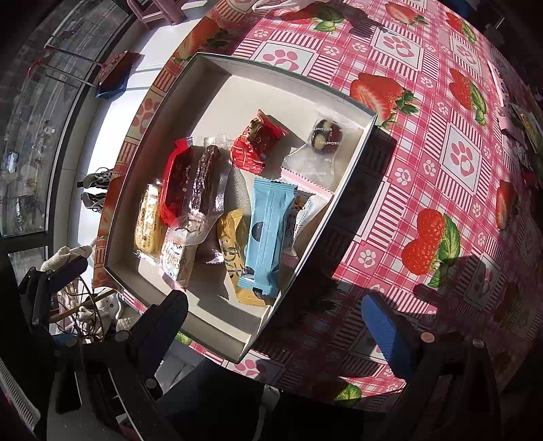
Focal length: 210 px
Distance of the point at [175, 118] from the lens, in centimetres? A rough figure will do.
20 cm.
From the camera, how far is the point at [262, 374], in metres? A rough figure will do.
0.22 m.
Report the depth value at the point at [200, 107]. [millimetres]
197 mm.
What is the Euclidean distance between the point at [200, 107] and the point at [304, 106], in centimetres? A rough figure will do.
12 cm.
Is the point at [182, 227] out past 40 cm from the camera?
No.
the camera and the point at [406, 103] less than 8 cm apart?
No.
